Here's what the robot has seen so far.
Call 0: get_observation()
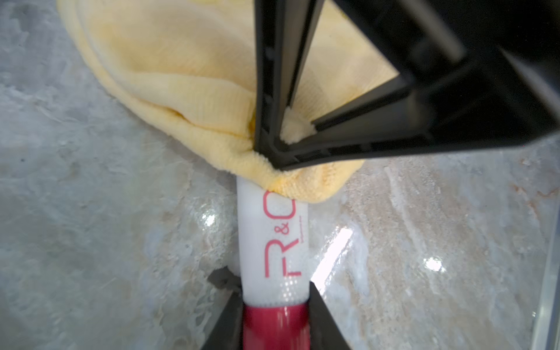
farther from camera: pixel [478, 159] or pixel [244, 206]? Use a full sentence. Measured from the camera, the farther of pixel [478, 159] and pixel [244, 206] is pixel [478, 159].
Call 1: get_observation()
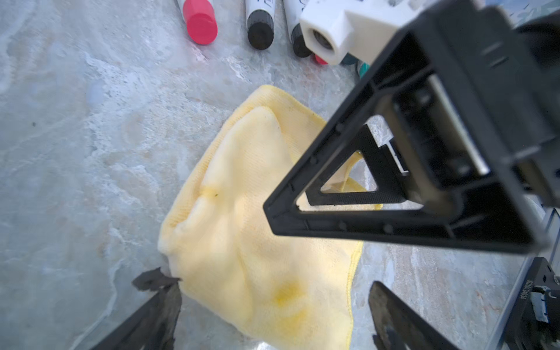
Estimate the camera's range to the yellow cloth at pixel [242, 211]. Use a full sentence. From the lens, the yellow cloth at pixel [242, 211] is about 14.3cm away.
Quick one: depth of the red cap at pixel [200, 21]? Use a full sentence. The red cap at pixel [200, 21] lies at roughly 16.7cm from the camera.
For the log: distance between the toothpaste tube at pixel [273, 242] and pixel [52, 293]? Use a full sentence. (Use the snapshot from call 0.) In the real scene, the toothpaste tube at pixel [273, 242] and pixel [52, 293] are separated by 9.8cm, point to point.
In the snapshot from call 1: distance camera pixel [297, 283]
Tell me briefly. The camera depth at pixel [297, 283] is 14.0cm.
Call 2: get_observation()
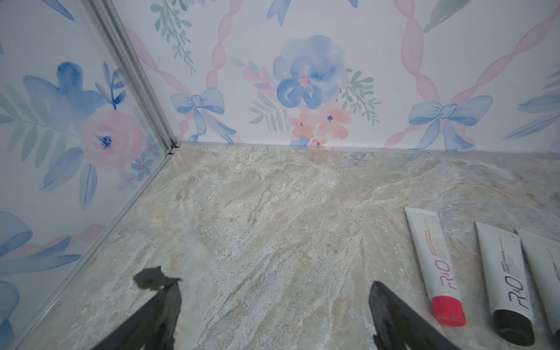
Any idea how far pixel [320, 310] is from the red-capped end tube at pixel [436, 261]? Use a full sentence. Measured in 3D, the distance from pixel [320, 310] to the red-capped end tube at pixel [436, 261] is 16.5cm.
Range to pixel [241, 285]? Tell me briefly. The estimated depth of pixel [241, 285] from the camera is 27.3cm.
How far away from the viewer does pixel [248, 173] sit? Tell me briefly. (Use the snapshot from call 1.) From the lens, pixel [248, 173] is about 14.8cm away.
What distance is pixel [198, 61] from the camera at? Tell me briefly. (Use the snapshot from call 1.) Pixel [198, 61] is at a depth of 18.2cm.
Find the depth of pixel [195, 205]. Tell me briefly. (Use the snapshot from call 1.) Pixel [195, 205] lies at roughly 12.7cm from the camera.
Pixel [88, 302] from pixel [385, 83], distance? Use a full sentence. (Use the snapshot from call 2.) The direct distance between pixel [88, 302] and pixel [385, 83] works out to 60.2cm.
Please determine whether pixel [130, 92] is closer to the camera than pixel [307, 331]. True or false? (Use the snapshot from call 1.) False
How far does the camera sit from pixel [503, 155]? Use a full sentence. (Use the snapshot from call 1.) Seen from the camera, pixel [503, 155] lies at a depth of 5.0cm.
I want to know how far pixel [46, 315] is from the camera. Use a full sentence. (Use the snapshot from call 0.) Relative to the camera, pixel [46, 315] sits at a depth of 8.2cm.
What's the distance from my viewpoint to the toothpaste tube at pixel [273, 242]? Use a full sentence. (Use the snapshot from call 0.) The toothpaste tube at pixel [273, 242] appears at a camera distance of 7.8cm.
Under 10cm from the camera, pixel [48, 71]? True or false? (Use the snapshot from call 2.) False
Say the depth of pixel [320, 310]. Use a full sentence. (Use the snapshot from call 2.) Seen from the camera, pixel [320, 310] lies at a depth of 24.7cm.
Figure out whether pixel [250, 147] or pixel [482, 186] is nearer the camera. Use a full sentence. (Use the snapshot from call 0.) Of pixel [482, 186] and pixel [250, 147], the one in front from the camera's view is pixel [250, 147].
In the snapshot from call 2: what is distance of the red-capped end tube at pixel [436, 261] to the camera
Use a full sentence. From where the picture was taken, the red-capped end tube at pixel [436, 261] is about 25.7cm away.
